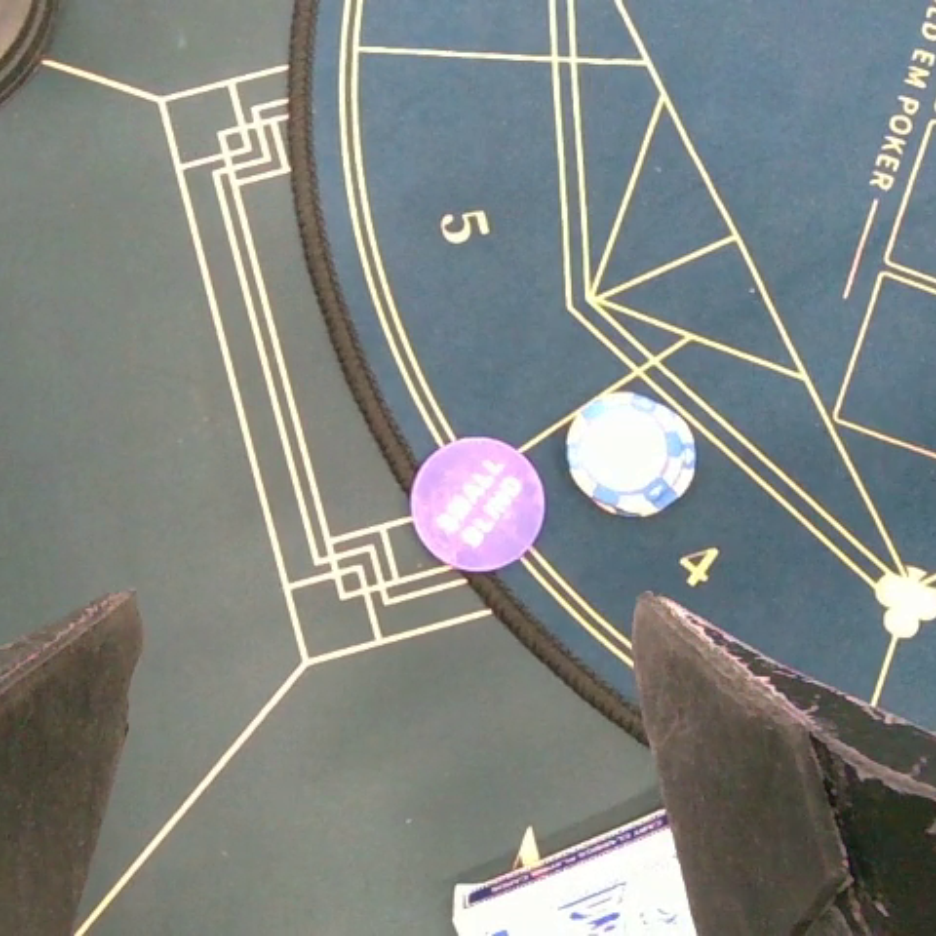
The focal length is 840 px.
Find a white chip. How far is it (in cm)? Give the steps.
Location: (630, 453)
Opposite edges: (582, 406), (675, 500)
Size in the image = sqrt((675 - 582)**2 + (500 - 406)**2) = 132 px
Real size ~ 4.6 cm
Depth = focal length * real size / size in the image = 840 * 4.6 / 132 = 29.3 cm
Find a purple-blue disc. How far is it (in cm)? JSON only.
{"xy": [478, 504], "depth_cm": 29.6}
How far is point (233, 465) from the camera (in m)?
0.305
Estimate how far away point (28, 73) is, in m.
0.314
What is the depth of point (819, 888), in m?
0.080
